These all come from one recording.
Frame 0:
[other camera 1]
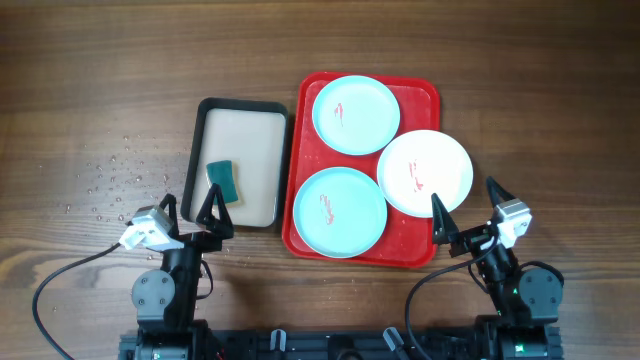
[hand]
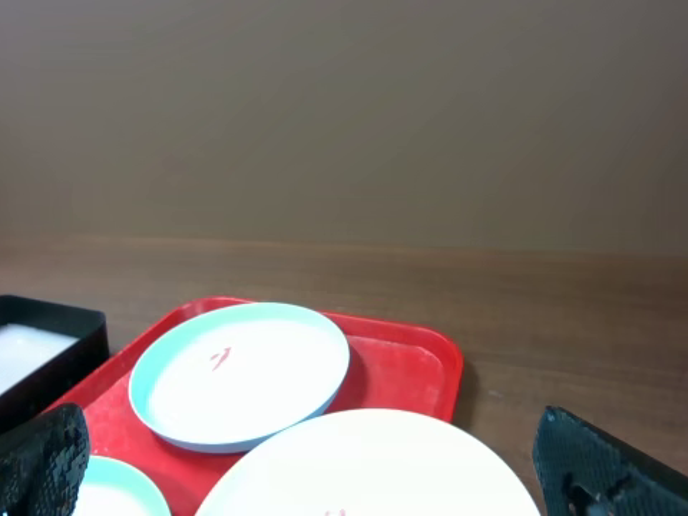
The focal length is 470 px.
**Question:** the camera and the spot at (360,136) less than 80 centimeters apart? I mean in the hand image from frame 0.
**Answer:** yes

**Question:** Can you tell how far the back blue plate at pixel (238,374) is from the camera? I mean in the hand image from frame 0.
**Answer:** I'd estimate 40 centimeters.

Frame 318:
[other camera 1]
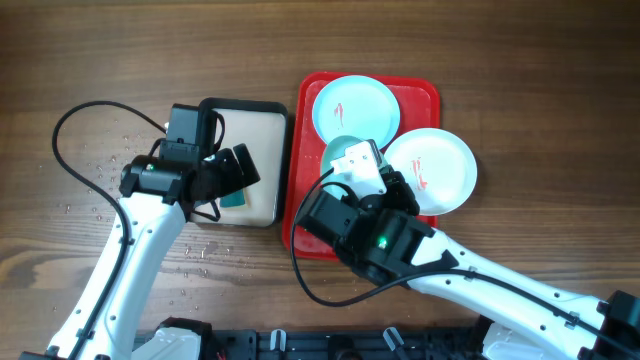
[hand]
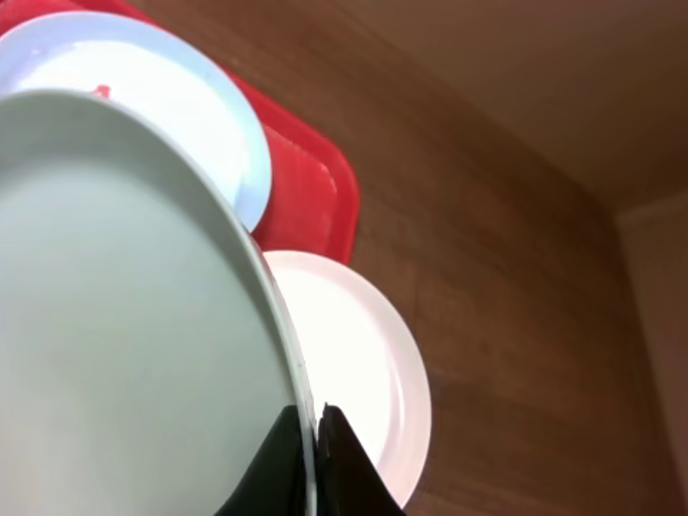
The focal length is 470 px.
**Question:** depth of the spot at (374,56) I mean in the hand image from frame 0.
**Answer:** Its depth is about 54 centimeters.

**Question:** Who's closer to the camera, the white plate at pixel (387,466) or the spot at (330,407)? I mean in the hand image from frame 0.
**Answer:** The white plate at pixel (387,466) is closer to the camera.

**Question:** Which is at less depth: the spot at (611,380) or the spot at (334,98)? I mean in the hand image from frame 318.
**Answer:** The spot at (334,98) is closer to the camera.

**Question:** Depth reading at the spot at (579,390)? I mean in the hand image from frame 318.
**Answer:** The depth is 55 centimeters.

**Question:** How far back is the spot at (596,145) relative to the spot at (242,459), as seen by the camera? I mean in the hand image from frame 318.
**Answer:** Roughly 57 centimeters farther from the camera.

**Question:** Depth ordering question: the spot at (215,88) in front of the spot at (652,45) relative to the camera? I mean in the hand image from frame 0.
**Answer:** no

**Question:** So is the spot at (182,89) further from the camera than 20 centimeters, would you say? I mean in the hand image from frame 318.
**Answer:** yes

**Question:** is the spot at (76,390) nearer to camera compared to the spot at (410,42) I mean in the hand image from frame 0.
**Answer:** yes

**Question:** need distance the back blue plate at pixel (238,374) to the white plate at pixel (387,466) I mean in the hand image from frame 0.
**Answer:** It's about 16 centimeters.

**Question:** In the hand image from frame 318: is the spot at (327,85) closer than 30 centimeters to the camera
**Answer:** no

